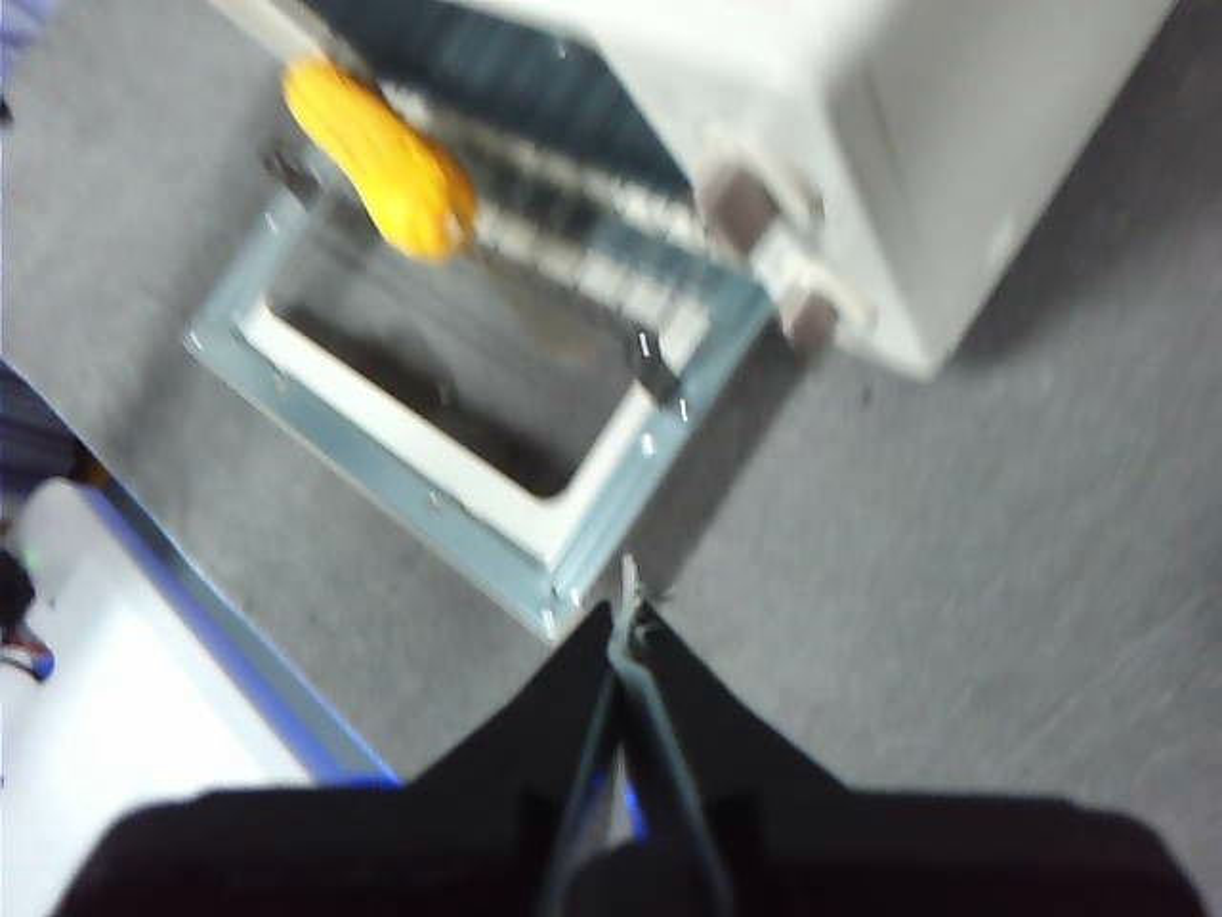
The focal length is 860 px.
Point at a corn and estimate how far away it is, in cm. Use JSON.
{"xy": [382, 155], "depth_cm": 32.8}
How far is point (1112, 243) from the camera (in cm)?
32.0
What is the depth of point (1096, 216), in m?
0.32
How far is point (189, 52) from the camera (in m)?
0.61
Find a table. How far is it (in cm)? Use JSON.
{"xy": [953, 575], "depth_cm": 31.5}
